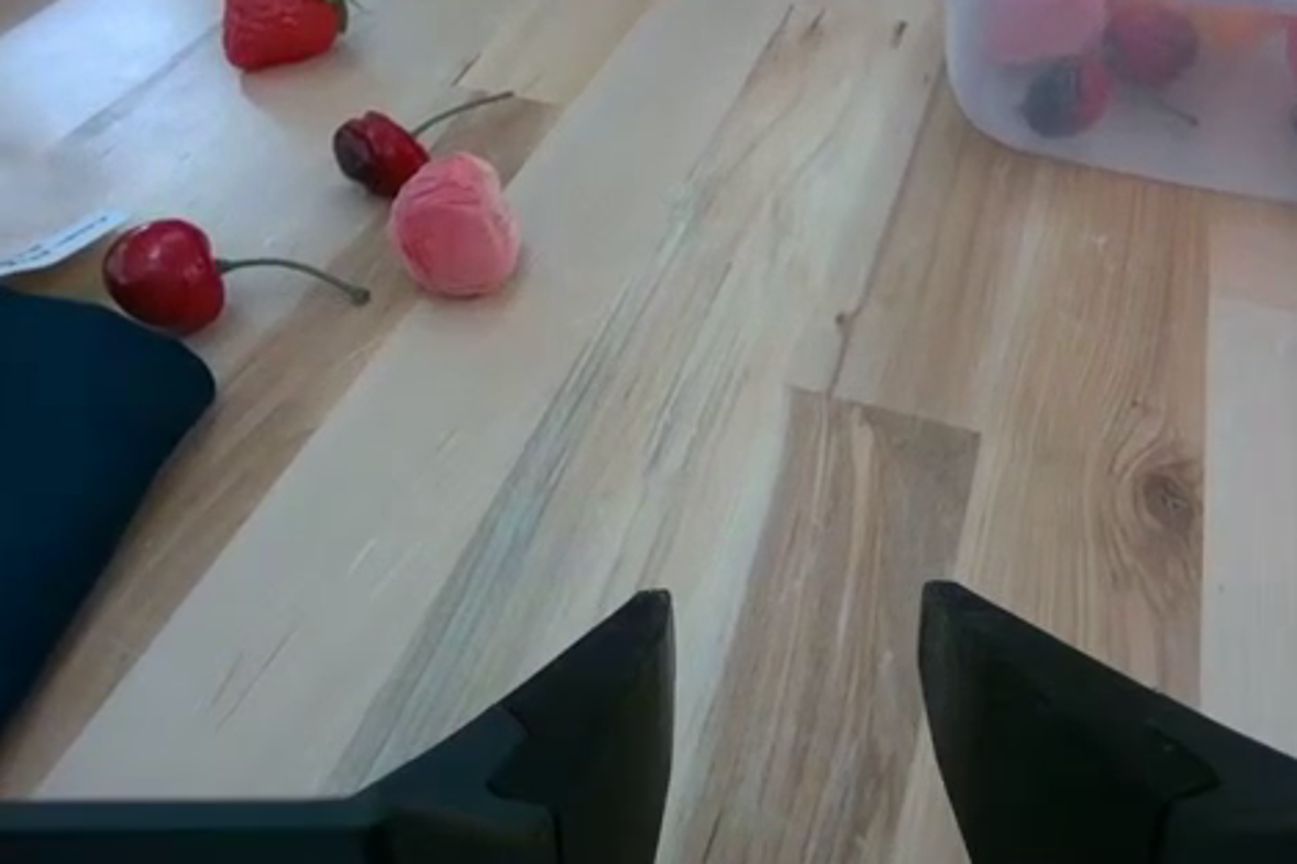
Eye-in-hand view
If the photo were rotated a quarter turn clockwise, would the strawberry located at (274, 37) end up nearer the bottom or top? Top.
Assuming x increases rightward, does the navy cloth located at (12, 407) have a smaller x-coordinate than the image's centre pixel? Yes.
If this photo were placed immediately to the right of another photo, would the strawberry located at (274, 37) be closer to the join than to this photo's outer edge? Yes.
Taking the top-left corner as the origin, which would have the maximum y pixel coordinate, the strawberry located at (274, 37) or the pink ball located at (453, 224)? The pink ball.
